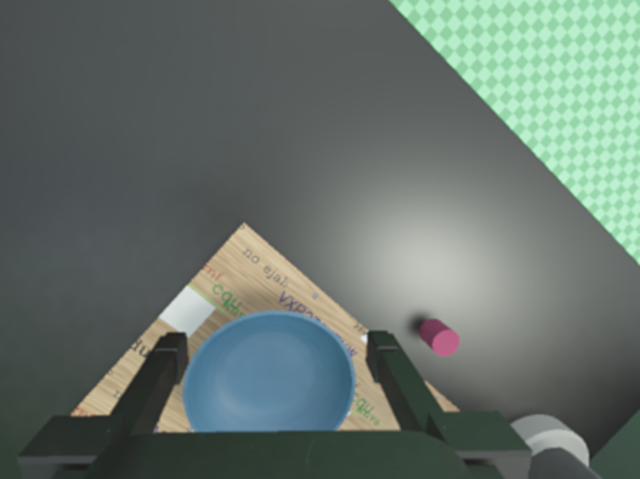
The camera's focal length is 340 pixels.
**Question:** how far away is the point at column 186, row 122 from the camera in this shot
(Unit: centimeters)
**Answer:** Somewhere near 23.1 cm.

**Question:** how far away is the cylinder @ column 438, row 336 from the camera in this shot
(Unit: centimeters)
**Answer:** Somewhere near 29.1 cm.

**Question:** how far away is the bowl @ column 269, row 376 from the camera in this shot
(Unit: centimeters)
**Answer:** Somewhere near 28.0 cm.

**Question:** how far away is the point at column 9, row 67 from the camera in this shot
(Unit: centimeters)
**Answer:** Somewhere near 19.8 cm.

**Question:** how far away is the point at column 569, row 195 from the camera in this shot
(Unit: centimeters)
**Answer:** Somewhere near 31.6 cm.

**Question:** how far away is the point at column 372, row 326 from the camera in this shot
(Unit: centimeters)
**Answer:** Somewhere near 30.0 cm.

